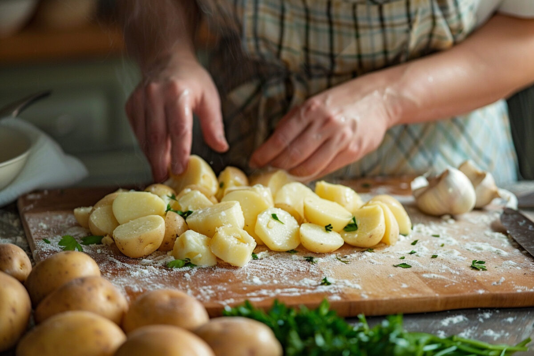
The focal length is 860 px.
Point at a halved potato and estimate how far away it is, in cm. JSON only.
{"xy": [139, 236], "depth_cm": 86.6}
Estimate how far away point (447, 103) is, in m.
1.116
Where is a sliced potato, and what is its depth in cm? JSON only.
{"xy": [216, 217], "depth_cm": 89.0}
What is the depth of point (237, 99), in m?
1.221
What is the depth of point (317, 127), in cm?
104.7
